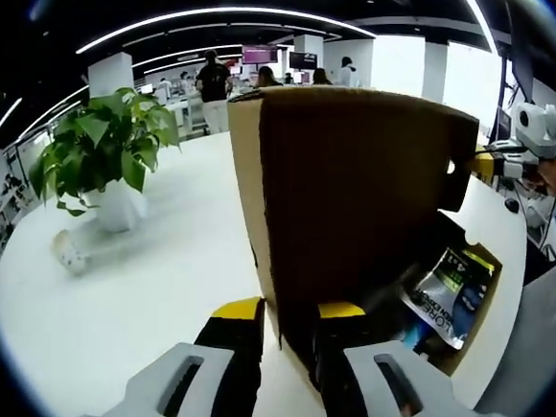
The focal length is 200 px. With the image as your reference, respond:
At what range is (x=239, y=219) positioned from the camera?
1.291 feet

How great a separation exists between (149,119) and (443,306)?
1.922 feet

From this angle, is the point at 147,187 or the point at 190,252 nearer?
the point at 190,252

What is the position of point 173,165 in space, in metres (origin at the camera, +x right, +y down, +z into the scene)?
(-0.370, -0.150, 0.634)

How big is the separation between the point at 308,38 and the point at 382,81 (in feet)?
9.180

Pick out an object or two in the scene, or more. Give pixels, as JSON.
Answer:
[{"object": "raised lid", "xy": [359, 181]}]

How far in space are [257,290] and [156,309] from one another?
15.9cm

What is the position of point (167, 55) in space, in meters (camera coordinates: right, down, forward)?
(-3.374, -4.520, 4.040)

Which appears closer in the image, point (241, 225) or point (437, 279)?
point (437, 279)

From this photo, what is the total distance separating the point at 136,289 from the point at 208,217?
20.8 cm

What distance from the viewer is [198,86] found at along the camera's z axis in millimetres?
2191

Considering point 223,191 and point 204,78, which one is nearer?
point 223,191

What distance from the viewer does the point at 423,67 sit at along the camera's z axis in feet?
9.789

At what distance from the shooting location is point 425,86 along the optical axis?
319.2cm

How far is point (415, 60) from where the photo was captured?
3065 millimetres

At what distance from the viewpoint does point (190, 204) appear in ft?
1.440

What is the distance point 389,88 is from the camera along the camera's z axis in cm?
398.1

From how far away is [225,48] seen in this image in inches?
190.35
